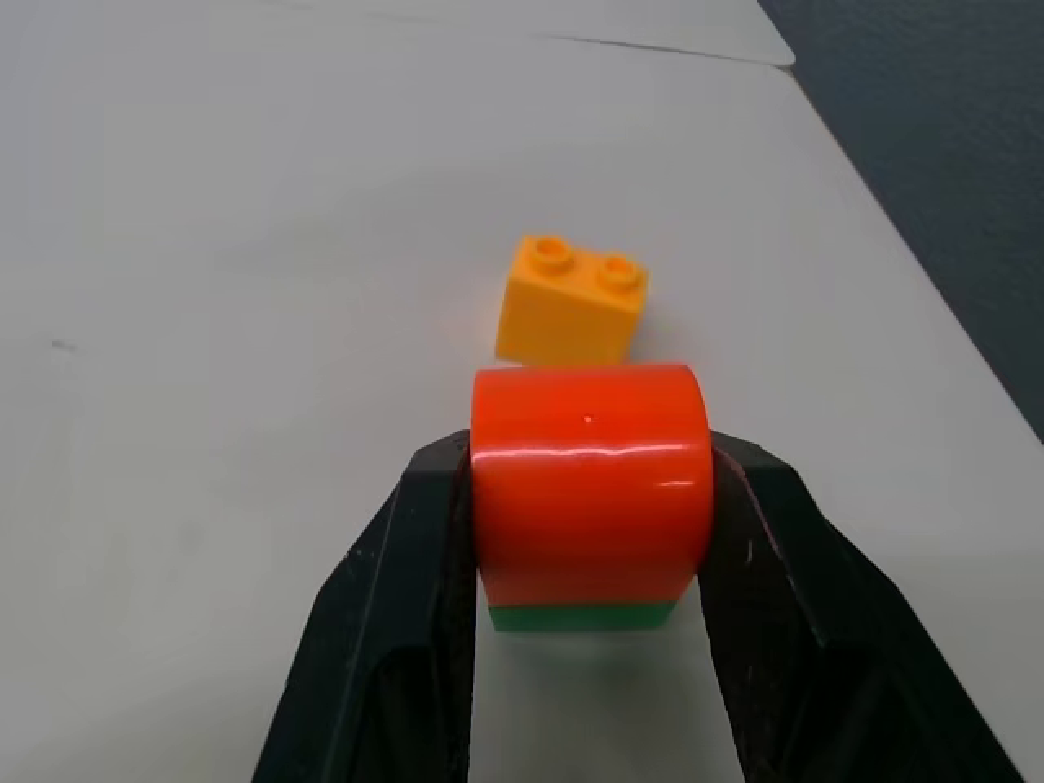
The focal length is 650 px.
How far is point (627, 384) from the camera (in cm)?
8.9
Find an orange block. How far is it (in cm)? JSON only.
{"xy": [592, 473], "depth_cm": 8.0}
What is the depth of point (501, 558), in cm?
8.4
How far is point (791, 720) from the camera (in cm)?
6.3
